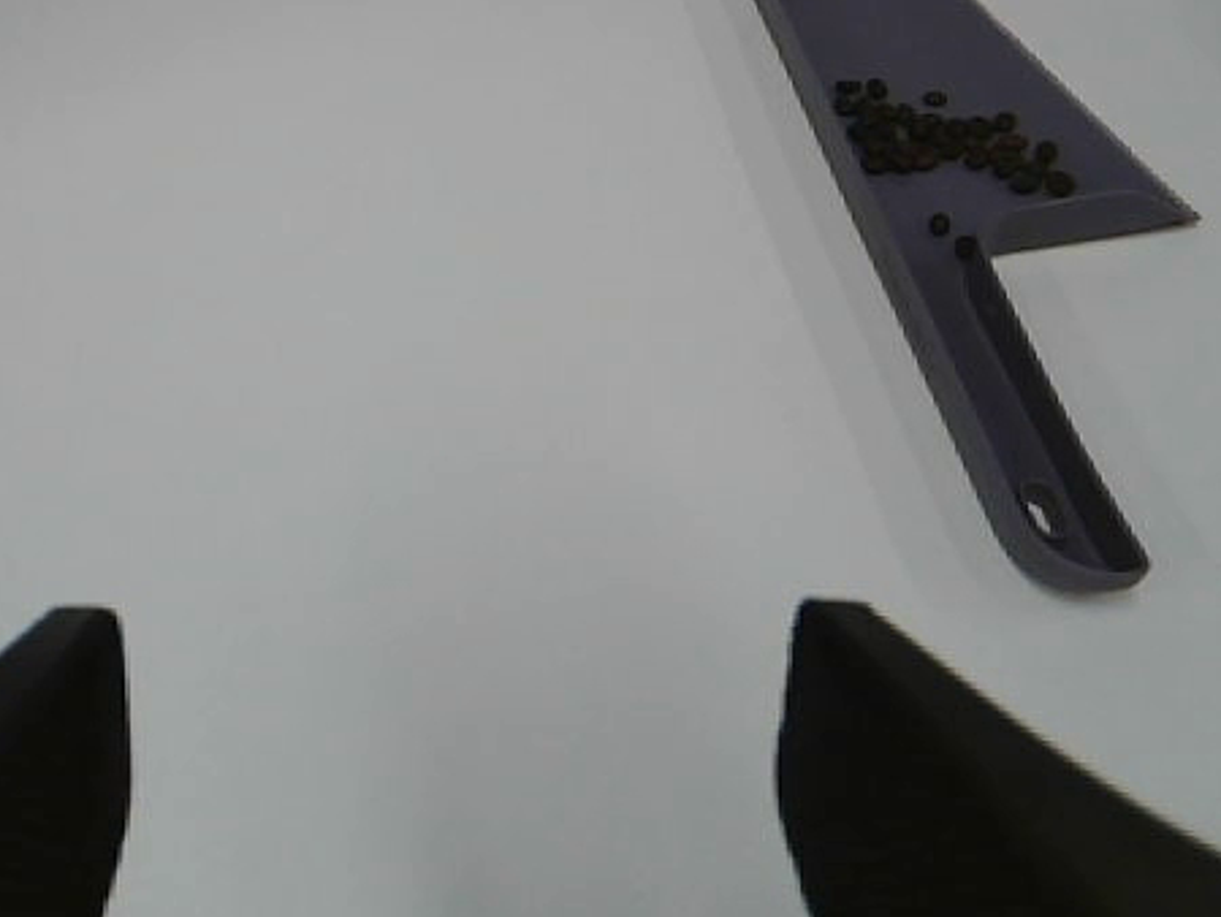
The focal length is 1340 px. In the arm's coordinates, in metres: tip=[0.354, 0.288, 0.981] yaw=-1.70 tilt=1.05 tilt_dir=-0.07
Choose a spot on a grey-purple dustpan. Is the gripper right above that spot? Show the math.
Grey-purple dustpan: pixel (948, 166)
Where the gripper would land: below the picture
Gap right in the picture ~ 0.169 m
Gap up in the picture ~ 0.321 m
Picture right, in the arm's axes = (cos(yaw), sin(yaw)) = (cos(-1.70), sin(-1.70)) = (-0.129, -0.992)
Picture up, in the arm's axes = (-sin(yaw), cos(yaw)) = (0.992, -0.129)
Move = gap right * picture right + gap up * picture up = 0.169 * (-0.129, -0.992) + 0.321 * (0.992, -0.129) = (0.297, -0.209) m
Goal = tip + move = (0.354, 0.288) + (0.297, -0.209) = (0.651, 0.079) m
Length of the move = sqrt(0.297**2 + (-0.209)**2) = 0.363 m
Lined up (within 0.02 m)? 0.363 >= 0.02, so no
